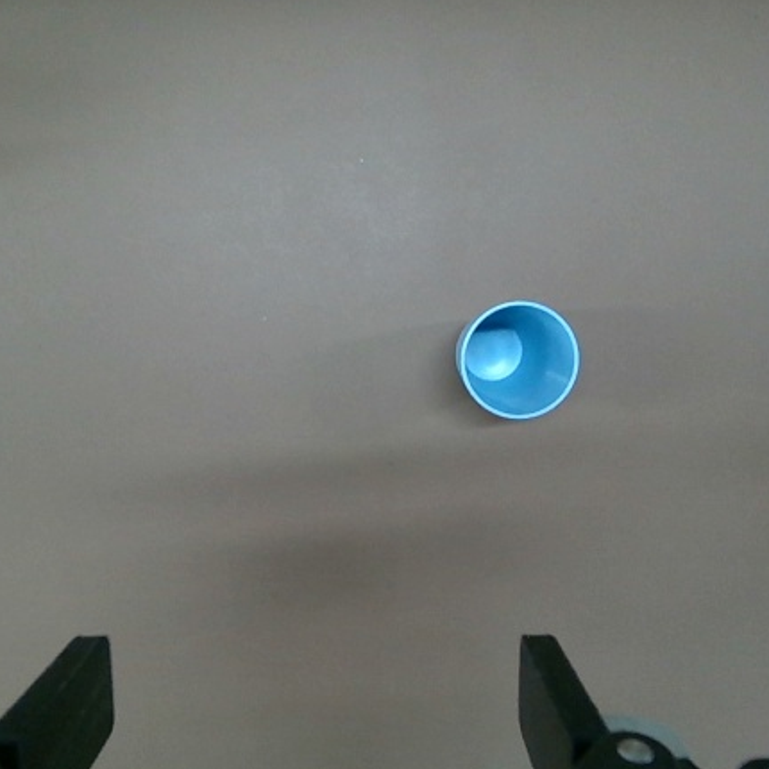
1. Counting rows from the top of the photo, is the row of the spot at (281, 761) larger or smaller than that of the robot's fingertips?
larger
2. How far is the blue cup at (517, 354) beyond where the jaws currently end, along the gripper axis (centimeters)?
40.2
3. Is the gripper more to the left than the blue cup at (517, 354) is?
yes
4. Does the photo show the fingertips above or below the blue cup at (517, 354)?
below
